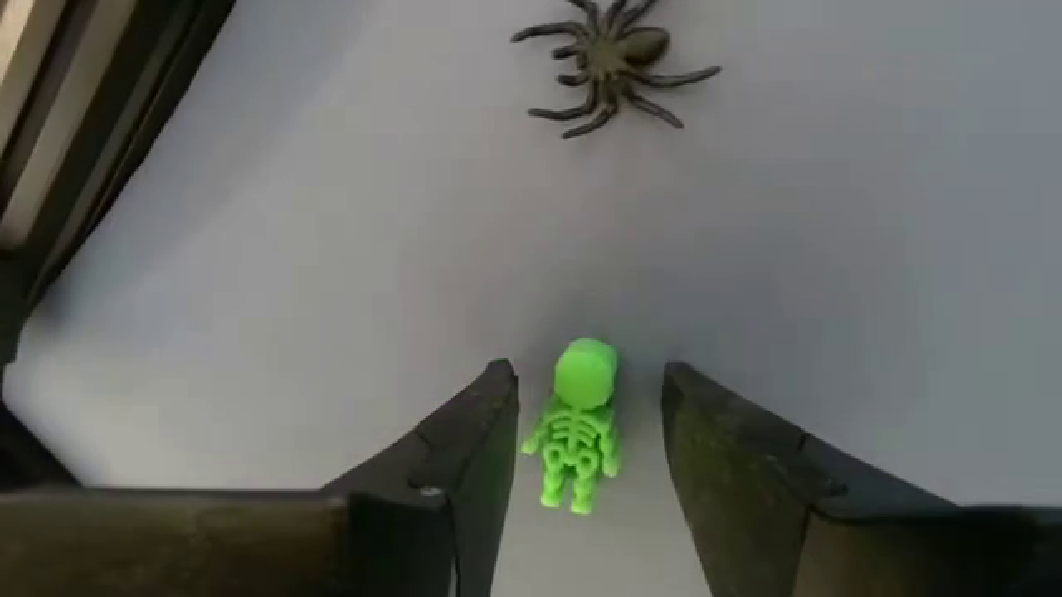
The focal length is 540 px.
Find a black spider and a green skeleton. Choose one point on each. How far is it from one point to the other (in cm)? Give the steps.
Black spider: pixel (618, 48), depth ≈ 8.7 cm
Green skeleton: pixel (576, 440), depth ≈ 10.1 cm
Difference in the image plane ≈ 6.7 cm
Depth difference = 10.1 − 8.7 = 1.4 cm
Total distance = √(difference in the image plane² + depth difference²) = √(6.7² + 1.4²) = 6.8 cm
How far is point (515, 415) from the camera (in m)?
0.091
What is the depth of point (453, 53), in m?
0.094
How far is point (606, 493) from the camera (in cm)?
10.7
